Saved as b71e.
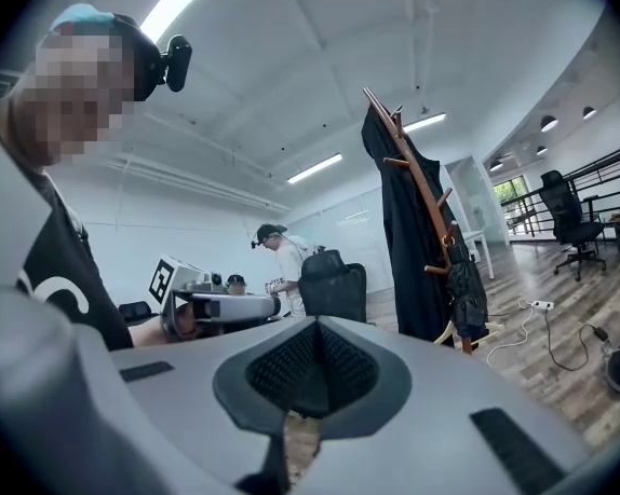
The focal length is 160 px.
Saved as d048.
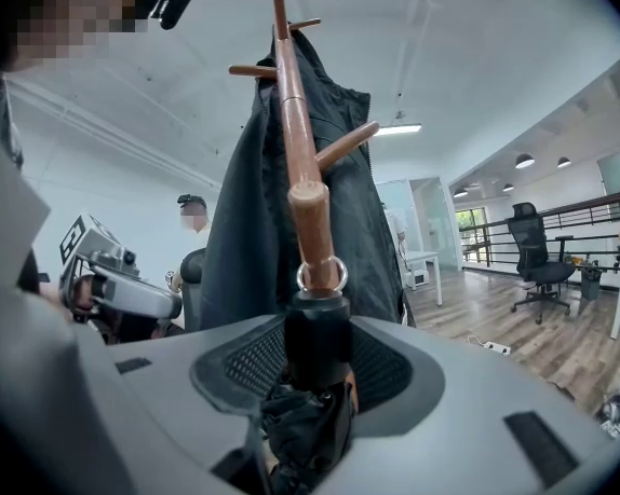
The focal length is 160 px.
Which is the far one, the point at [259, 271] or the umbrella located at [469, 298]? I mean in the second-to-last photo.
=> The point at [259, 271] lies farther out.
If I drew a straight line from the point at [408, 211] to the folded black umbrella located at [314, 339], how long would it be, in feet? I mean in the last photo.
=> Just about 13.0 feet.
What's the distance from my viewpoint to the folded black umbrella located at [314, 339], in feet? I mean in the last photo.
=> 0.3 feet.
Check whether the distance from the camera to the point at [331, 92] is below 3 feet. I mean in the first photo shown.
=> no
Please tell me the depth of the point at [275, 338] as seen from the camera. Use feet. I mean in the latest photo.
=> Looks like 0.3 feet.
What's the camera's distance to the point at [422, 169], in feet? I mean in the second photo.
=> Around 10.3 feet.
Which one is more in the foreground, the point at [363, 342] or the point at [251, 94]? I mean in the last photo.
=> The point at [363, 342] is the nearer one.
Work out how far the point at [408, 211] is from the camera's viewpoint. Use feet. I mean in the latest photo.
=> 10.7 feet.
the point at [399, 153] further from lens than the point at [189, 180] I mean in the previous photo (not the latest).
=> no
